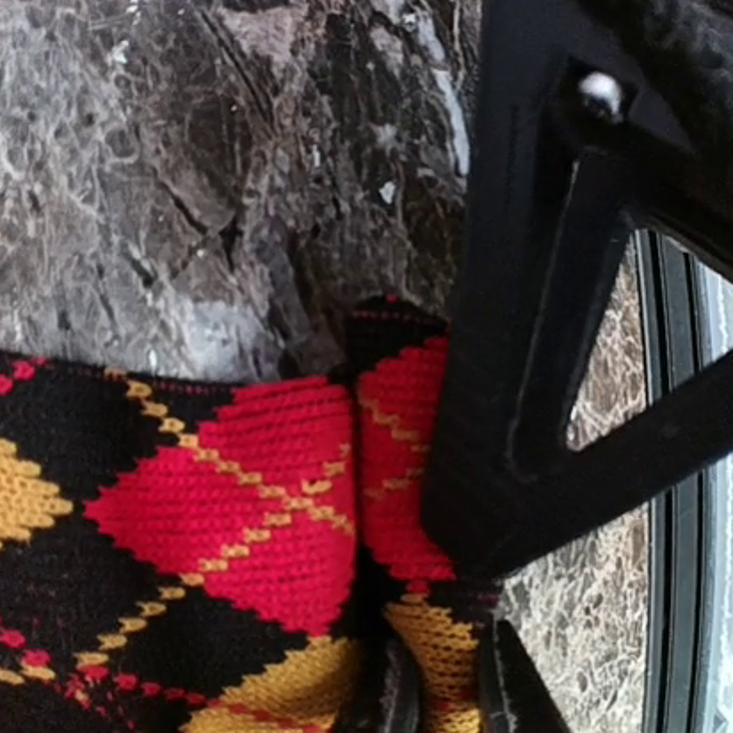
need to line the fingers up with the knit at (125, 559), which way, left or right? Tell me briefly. Aligning the TCP with the knit at (125, 559) requires a shift to the left.
